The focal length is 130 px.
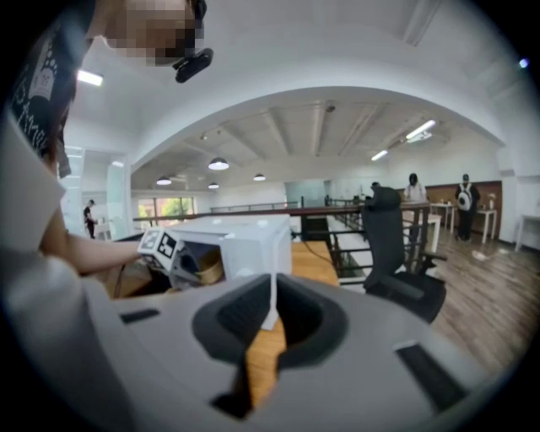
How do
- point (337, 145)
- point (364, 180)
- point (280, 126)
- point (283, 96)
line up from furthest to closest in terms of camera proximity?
point (364, 180)
point (337, 145)
point (280, 126)
point (283, 96)

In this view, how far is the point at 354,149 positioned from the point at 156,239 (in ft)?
22.875

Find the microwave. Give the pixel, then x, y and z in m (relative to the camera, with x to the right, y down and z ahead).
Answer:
(245, 245), at (-0.048, 0.060, 0.228)

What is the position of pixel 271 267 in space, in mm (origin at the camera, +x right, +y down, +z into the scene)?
(-2, 110, 249)

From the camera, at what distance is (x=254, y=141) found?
15.997 feet

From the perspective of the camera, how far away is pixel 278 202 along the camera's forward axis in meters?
6.818

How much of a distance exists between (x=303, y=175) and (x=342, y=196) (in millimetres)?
2327

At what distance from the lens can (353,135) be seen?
3779 mm

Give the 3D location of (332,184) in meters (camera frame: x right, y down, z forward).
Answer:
(3.398, -1.640, 6.741)

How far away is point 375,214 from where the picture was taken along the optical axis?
0.729 meters

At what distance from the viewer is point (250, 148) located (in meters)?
5.058

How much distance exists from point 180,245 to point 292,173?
6.732m

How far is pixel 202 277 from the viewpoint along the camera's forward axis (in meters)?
0.339

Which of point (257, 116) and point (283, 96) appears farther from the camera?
point (257, 116)

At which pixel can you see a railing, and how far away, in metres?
(332, 211), 1.050 metres

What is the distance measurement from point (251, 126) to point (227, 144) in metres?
1.343

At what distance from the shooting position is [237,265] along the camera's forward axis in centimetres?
23.9

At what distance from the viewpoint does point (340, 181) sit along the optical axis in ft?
20.118

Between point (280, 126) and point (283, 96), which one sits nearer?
point (283, 96)
